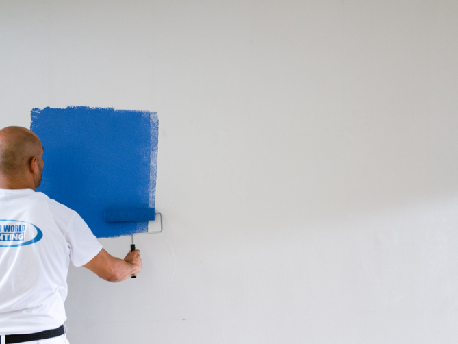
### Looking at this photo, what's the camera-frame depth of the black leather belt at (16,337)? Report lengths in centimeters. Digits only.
159

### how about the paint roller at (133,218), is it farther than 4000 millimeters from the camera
no

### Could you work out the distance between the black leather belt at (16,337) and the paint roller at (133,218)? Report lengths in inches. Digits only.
25

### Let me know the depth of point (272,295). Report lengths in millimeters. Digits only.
2095

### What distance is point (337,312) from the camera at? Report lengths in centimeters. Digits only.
213

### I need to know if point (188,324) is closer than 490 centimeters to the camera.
yes

